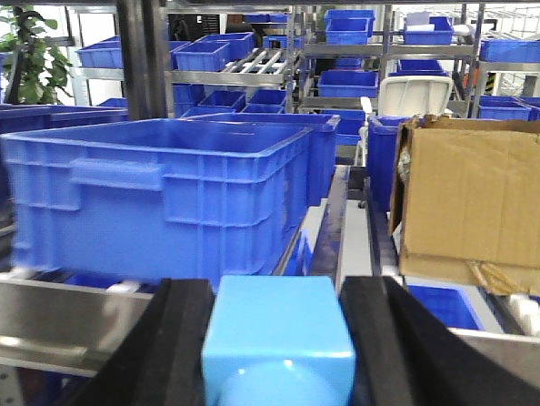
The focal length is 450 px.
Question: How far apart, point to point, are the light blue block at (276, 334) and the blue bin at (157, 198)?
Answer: 41.2 cm

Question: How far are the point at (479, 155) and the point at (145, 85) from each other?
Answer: 84.3 cm

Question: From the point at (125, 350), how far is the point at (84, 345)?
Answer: 51.3 cm

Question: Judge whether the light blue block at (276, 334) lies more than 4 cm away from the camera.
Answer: Yep

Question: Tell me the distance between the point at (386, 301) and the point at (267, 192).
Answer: 40.5 cm

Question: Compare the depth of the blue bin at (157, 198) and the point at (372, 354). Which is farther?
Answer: The blue bin at (157, 198)

